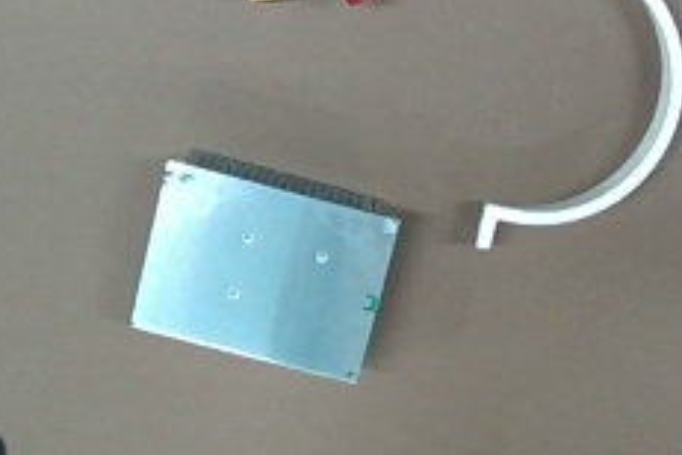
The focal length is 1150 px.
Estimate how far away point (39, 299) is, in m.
0.668
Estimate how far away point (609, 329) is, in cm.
66.7
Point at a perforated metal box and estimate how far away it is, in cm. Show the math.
Position in the image: (267, 261)
Edges: (150, 235), (382, 294)
Size in the image = √((382 - 150)² + (294 - 235)²) = 239 px
Actual size ≈ 13.0 cm
Depth = focal length × actual size / size in the image = 1150 × 13.0 / 239 = 62.6 cm
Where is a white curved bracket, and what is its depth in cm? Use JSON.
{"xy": [674, 75], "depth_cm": 62.1}
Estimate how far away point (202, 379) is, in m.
0.674
